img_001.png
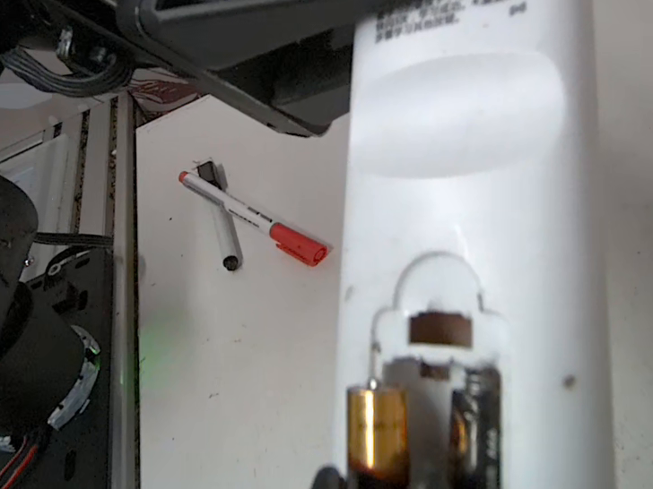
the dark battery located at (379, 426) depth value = 9 cm.
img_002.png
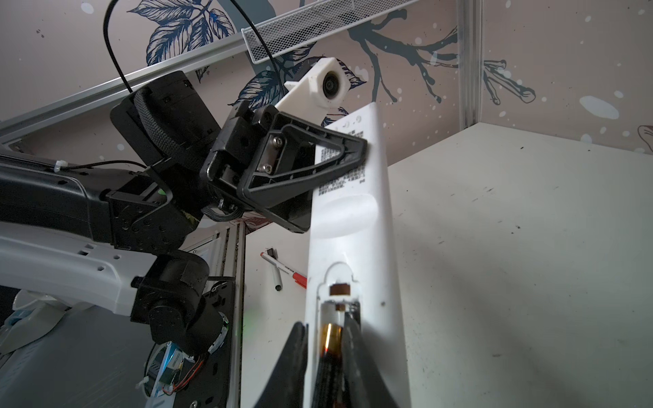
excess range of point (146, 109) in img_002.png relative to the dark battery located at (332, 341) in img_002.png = 8 cm.
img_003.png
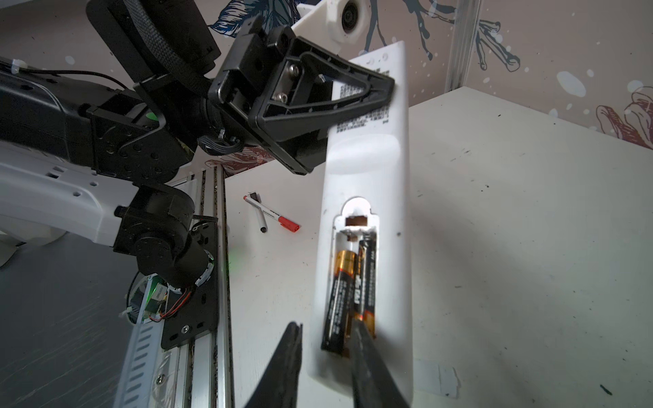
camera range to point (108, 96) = 20 cm.
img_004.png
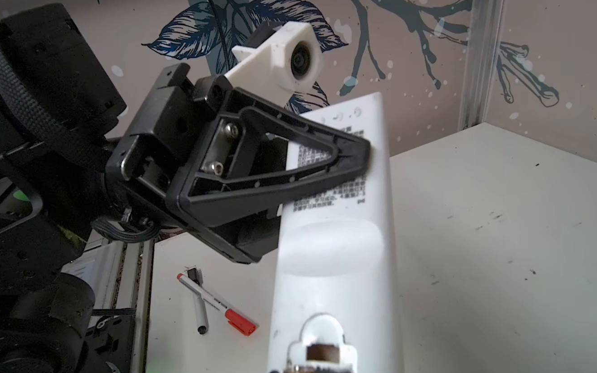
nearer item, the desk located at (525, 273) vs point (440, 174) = The desk located at (525, 273).
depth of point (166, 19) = 47 cm.
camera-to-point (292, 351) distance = 10 cm.
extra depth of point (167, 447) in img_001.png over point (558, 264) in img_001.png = 25 cm.
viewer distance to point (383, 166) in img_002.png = 13 cm.
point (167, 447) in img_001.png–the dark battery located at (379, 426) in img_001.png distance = 28 cm.
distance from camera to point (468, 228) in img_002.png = 37 cm.
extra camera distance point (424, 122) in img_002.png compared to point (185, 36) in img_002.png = 22 cm.
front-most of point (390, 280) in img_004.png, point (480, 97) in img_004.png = Point (390, 280) in img_004.png.
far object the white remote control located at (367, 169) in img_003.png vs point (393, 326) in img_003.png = The white remote control located at (367, 169) in img_003.png.
